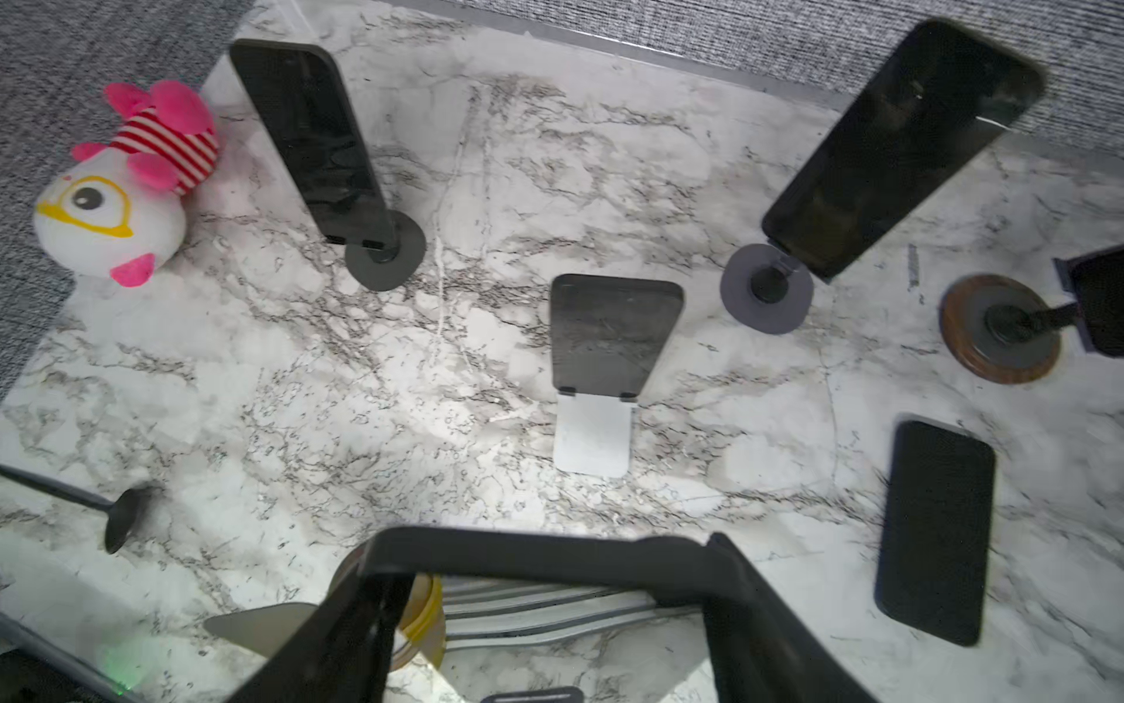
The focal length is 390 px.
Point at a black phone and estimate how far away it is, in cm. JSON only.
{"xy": [614, 318], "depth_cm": 22.0}
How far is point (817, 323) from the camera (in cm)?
36.2
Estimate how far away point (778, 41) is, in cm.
42.6
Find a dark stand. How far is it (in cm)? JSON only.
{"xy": [123, 508], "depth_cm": 35.4}
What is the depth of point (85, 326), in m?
0.414
